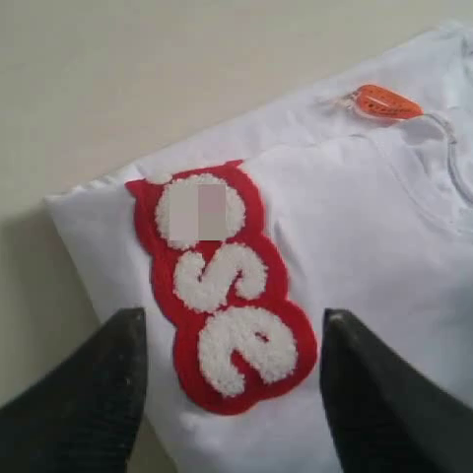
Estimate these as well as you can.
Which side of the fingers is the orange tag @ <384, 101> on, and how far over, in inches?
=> 4.3 to the right
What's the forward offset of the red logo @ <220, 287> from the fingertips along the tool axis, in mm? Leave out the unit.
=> 115
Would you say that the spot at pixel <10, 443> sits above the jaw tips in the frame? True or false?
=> false
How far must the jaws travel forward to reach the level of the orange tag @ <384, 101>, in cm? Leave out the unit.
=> 26.3
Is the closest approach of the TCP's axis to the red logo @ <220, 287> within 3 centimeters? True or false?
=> false
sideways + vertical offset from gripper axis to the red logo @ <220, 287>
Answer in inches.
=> 0.3 to the left, then 1.9 down
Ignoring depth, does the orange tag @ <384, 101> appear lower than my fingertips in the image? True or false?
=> false
